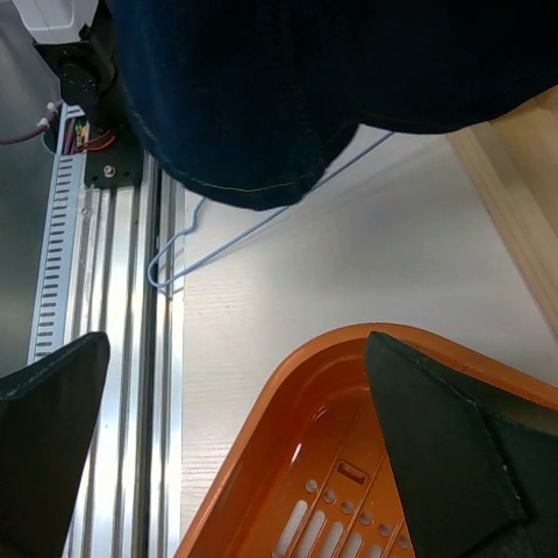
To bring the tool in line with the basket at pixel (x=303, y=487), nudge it right.
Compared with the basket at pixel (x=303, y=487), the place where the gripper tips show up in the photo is higher.
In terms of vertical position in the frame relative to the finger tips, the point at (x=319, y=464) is further down.
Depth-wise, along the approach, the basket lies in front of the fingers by 0.031 m.
